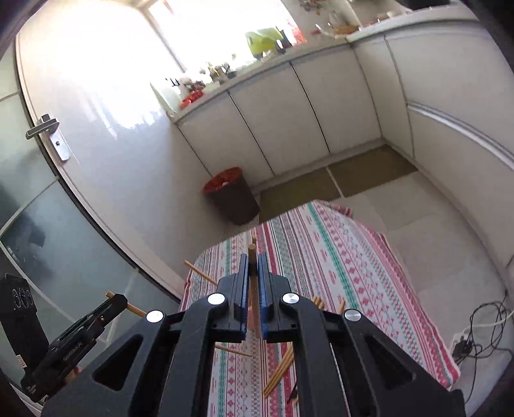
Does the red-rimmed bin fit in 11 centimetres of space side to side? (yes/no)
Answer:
no
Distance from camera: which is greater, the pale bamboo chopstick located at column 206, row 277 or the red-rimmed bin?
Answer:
the red-rimmed bin
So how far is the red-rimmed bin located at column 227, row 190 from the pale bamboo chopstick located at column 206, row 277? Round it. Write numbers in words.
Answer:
seventy-four centimetres
